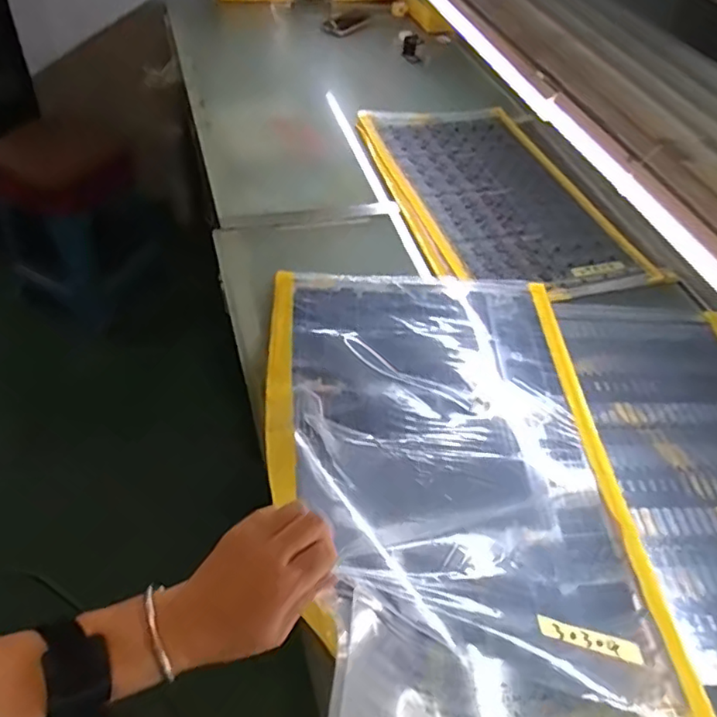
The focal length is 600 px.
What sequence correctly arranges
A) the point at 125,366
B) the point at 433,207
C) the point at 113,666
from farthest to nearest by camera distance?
the point at 125,366 > the point at 433,207 > the point at 113,666

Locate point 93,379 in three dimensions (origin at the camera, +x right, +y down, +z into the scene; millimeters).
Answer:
(-898, 69, 2034)

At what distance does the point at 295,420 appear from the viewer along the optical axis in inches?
28.93

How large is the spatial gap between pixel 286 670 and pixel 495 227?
857mm

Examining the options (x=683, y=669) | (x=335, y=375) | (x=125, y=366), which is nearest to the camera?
(x=683, y=669)

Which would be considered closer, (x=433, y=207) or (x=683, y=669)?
(x=683, y=669)

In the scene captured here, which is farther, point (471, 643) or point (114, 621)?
point (471, 643)

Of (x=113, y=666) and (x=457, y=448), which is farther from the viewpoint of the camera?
(x=457, y=448)

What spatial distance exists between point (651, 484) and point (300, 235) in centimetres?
67.9

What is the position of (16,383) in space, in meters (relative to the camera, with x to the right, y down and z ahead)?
(-1.123, 0.083, 1.975)

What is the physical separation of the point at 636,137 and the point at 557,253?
0.320 metres

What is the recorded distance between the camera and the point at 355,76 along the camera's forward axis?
6.221 ft

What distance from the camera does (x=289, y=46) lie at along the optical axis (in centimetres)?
187.7

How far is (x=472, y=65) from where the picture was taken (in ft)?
5.975

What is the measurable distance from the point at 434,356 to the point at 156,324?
1.430m

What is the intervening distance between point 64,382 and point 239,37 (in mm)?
1235

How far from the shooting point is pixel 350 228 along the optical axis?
109.2cm

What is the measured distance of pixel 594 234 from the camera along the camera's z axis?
111.9 centimetres

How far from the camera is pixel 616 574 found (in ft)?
2.207

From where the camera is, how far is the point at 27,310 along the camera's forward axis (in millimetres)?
1964

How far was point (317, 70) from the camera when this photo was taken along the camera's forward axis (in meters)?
1.892

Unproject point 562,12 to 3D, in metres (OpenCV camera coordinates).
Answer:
(0.320, -0.542, 0.941)

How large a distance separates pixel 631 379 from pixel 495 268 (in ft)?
0.961
